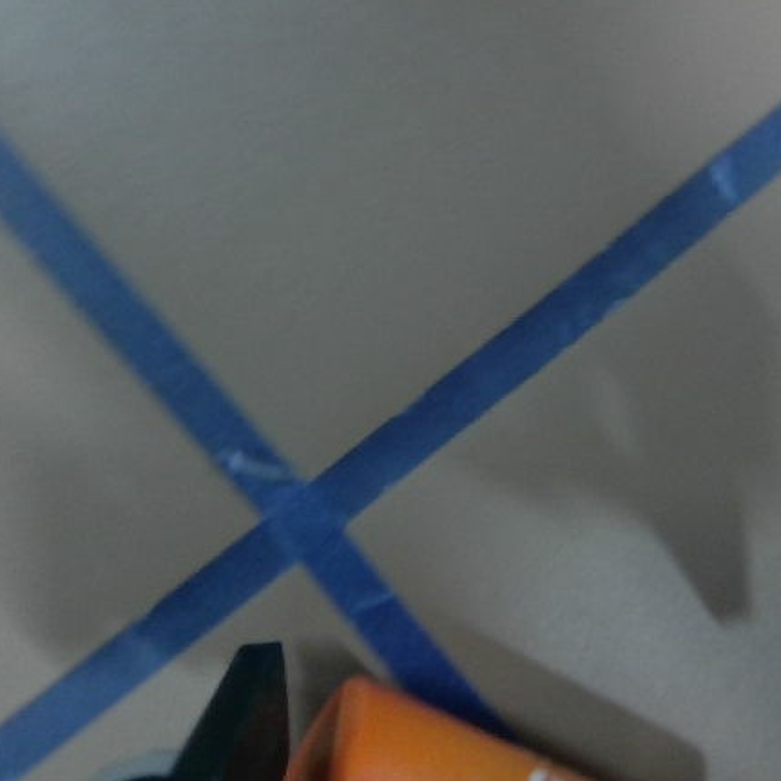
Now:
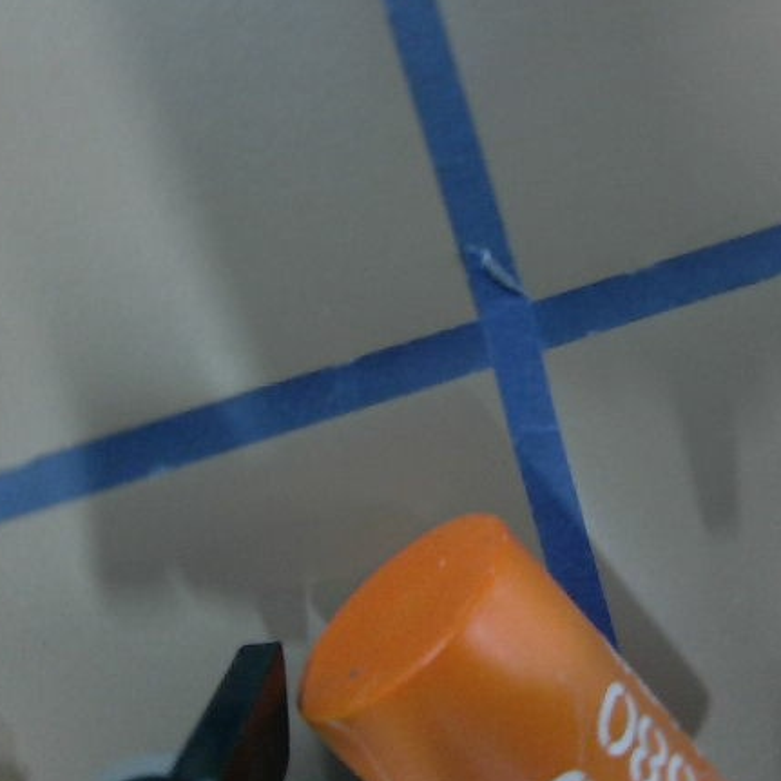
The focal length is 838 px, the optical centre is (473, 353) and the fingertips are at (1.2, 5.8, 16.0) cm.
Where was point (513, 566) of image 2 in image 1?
[391, 735]
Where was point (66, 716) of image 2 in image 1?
out of view
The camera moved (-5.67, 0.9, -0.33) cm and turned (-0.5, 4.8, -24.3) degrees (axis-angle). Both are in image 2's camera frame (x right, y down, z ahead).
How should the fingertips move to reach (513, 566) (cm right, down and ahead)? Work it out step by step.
Same point in image 1: (391, 735)
Lens distortion: small
Corrected for the turn = (391, 735) rotated by (0.5, -4.8, 24.3) degrees = (170, 650)
Parallax in x = 170 - 513 = -343 px
Pixels from centre = 170 - 473 = -303 px
Depth = (focal length * move right - pixels from centre * move ahead) / parallax = (838 * (-5.67) - (-303) * (-0.33)) / (-343) = (-4751.46 - 99.99) / (-343) = -4851.45 / (-343) = 14.1 cm
Right of the camera = (x - centre x) * depth / focal length = (513 - 473) * 14.1 / 838 = 0.7 cm
Down from the camera = (y - centre y) * depth / focal length = (566 - 353) * 14.1 / 838 = 3.6 cm
Offset = (right, down, depth) - fingertips = (0.7, 3.6, 14.1) - (1.2, 5.8, 16.0) = (-0.5, -2.2, -1.9) cm
Between the fingers? no
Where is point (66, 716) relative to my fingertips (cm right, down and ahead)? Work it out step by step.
Same point in image 1: out of view, so can't triangulate
Depth ≈ 17.2 cm
Right of the camera = (x - centre x) * depth / focal length = (66 - 473) * 17.2 / 838 = -8.4 cm
Down from the camera = (y - centre y) * depth / focal length = (716 - 353) * 17.2 / 838 = 7.5 cm
Offset = (right, down, depth) - fingertips = (-8.4, 7.5, 17.2) - (1.2, 5.8, 16.0) = (-9.6, 1.7, 1.2) cm
Between the fingers? no
